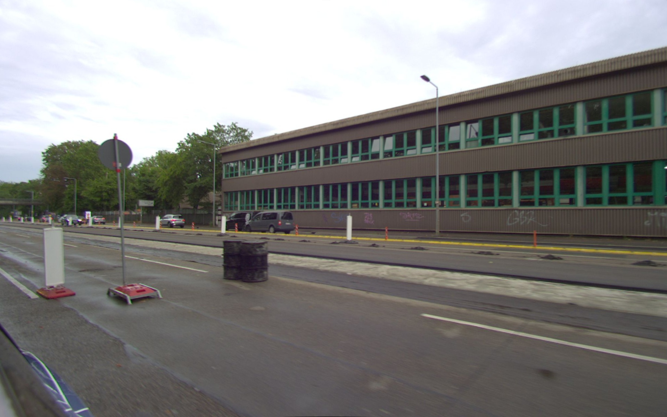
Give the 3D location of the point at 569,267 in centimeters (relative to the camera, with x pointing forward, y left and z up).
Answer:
(852, -594, -142)

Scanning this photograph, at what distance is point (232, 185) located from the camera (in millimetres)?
45845

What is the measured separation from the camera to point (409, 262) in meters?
10.1

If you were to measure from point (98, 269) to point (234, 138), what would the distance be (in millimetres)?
41186

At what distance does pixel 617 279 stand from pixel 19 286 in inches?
515

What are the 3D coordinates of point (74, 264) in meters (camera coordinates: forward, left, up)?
(11.72, 8.58, -1.87)

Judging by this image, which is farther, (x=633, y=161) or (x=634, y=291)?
(x=633, y=161)

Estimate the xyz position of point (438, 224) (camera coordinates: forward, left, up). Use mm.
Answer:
(27177, -8619, -1303)

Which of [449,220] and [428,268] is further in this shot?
[449,220]

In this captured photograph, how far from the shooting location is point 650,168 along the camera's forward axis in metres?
22.6

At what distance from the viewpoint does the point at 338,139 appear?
34.0 meters

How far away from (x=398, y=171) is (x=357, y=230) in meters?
6.64

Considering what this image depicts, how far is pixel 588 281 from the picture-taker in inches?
281

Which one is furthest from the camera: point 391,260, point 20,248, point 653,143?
point 653,143

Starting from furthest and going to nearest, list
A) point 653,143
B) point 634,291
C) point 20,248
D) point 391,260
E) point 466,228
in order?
point 466,228
point 653,143
point 20,248
point 391,260
point 634,291

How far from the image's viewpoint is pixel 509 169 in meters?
23.9

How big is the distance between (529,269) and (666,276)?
2.49 m

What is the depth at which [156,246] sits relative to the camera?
18.8m

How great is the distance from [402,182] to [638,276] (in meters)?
29.1

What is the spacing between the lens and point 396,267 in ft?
31.9

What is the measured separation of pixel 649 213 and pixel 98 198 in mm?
92634

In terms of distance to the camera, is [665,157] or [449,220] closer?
[665,157]

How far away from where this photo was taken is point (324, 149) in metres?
35.8
